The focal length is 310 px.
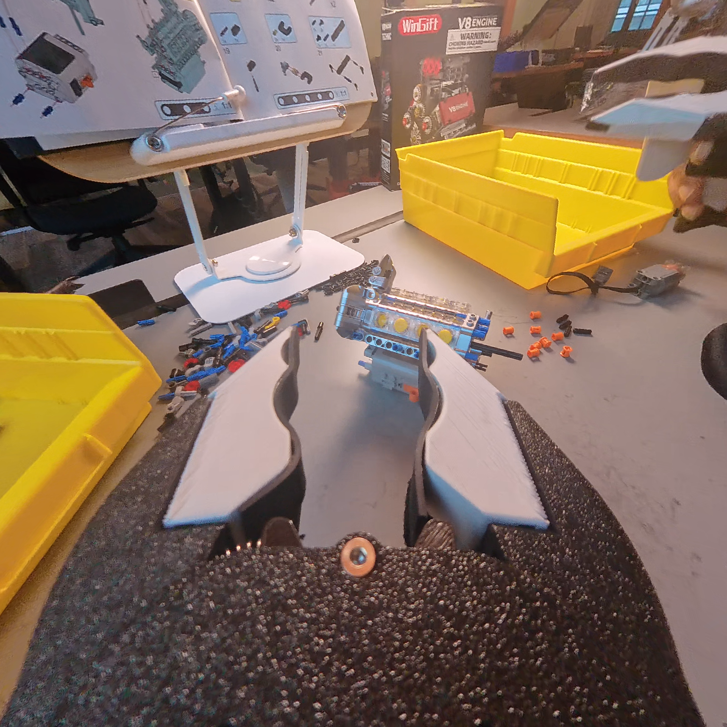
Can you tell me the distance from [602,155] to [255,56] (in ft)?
1.402

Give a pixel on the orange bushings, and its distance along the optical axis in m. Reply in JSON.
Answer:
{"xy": [539, 346], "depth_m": 0.283}

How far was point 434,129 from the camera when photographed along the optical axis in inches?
22.92

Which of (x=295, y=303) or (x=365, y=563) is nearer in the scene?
(x=365, y=563)

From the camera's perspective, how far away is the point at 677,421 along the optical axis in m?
0.227

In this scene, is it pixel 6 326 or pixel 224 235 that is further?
pixel 224 235

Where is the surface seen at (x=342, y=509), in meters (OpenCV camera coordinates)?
(-0.014, 0.093, 0.194)

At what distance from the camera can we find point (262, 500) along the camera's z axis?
0.065 meters

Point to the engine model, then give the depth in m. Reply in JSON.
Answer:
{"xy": [409, 326], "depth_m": 0.218}

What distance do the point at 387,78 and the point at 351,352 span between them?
21.06 inches

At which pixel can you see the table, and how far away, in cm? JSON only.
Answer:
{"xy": [590, 432], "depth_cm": 22.3}

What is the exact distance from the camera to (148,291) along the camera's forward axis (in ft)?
1.300

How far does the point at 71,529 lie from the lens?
7.57 inches

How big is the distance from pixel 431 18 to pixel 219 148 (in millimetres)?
466

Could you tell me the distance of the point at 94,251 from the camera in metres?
2.178

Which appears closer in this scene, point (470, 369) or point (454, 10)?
point (470, 369)

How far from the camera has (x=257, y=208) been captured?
1686 mm

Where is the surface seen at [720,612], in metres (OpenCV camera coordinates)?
(0.176, 0.123, 0.150)

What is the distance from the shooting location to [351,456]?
0.721 feet

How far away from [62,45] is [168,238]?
267.0cm
